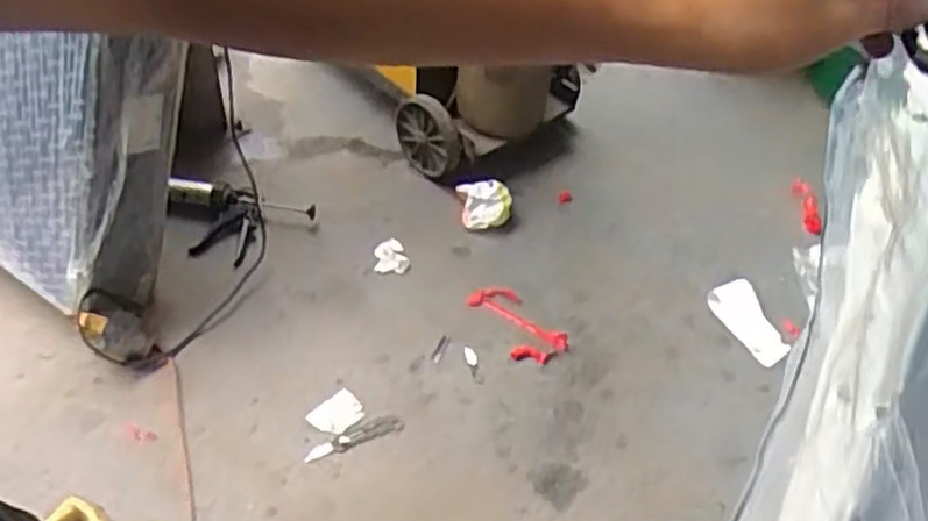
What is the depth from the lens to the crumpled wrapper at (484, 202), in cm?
192.7
